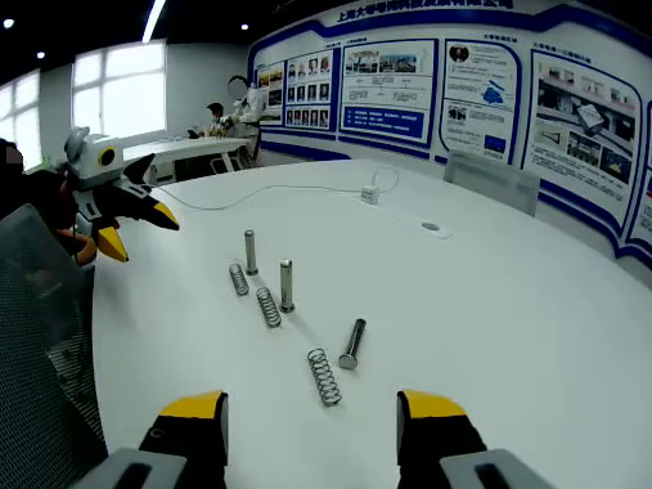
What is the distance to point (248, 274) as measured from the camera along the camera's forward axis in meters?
0.341

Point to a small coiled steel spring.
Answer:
[324,376]

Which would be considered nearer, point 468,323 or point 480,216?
point 468,323

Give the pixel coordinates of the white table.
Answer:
(566,333)

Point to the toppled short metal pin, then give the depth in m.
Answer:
(354, 344), 0.232 m

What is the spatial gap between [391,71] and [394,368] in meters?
2.716

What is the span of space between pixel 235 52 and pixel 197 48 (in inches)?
29.36

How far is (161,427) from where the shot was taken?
6.2 centimetres

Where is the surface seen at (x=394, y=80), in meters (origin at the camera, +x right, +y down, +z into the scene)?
(0.661, -1.577, 2.203)

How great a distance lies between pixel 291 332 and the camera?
255mm

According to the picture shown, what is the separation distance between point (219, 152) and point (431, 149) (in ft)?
6.053

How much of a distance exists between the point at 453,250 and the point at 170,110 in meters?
4.689

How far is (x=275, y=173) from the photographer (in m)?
0.906

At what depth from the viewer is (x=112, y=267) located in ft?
1.077

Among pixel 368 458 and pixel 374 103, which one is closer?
pixel 368 458

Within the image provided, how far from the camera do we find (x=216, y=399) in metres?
0.086

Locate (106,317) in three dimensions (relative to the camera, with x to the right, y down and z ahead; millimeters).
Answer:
(-260, 81, 235)

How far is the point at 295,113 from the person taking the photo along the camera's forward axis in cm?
352.5

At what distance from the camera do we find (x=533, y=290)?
0.352 m

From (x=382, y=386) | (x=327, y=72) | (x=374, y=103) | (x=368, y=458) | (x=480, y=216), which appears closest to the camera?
(x=368, y=458)
